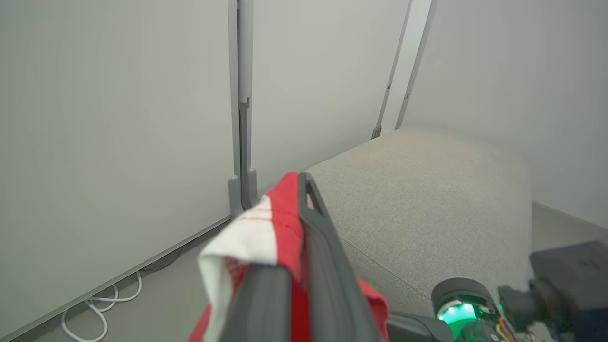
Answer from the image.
Find the distance between pixel (241, 198) and the camera. Round it. Answer: 91 centimeters
Estimate the camera's range to pixel (366, 16). Round it. Answer: 101 centimeters
Which is nearer to the camera, would you say: pixel (264, 80) or pixel (517, 128)? Answer: pixel (264, 80)
What depth does the camera see pixel (490, 268) at? Round it. Answer: 40 centimeters
